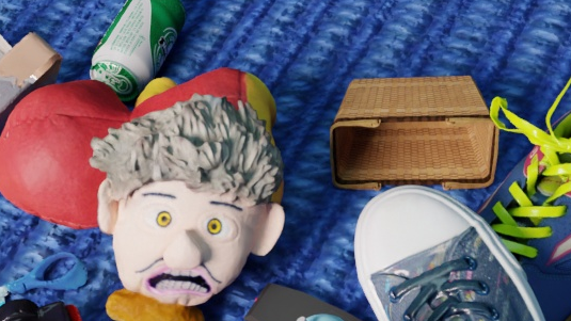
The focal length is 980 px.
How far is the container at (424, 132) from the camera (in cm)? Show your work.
Edge pixels: (330, 132), (498, 132)
Physical span ~ 12.0 cm
Apparent span = 498 - 330 = 168 px
Depth = focal length * physical span / apparent span = 980 * 12.0 / 168 = 70.0 cm
